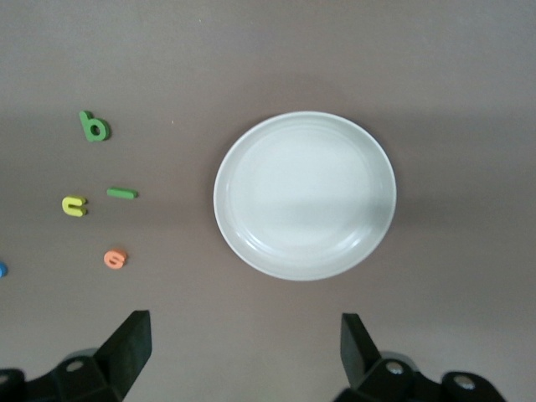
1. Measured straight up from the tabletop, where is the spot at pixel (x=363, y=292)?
approximately 0.0 cm
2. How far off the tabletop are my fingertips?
approximately 22.4 cm
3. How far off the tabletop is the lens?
approximately 35.3 cm
